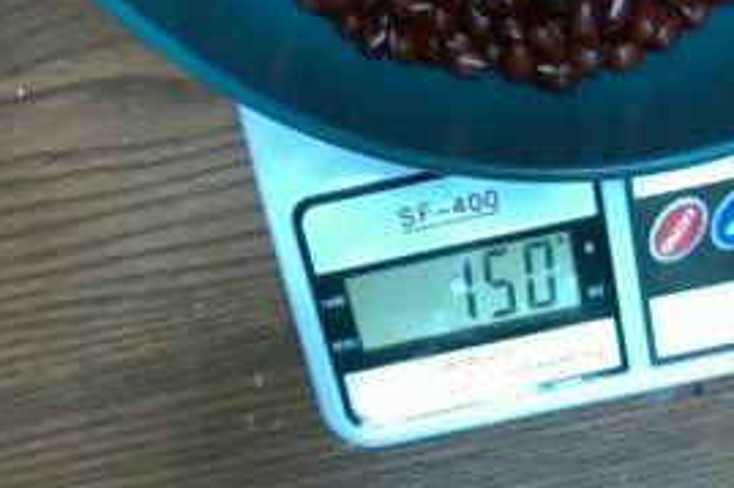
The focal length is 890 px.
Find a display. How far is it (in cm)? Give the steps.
Position in the image: (506, 282)
Edges: (353, 313), (575, 268)
Size in the image = sqrt((575 - 353)**2 + (313 - 268)**2) = 227 px
True size ~ 5.2 cm
Distance = focal length * true size / size in the image = 890 * 5.2 / 227 = 20.4 cm
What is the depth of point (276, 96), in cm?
11.7
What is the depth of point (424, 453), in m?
0.232
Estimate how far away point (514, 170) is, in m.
0.118
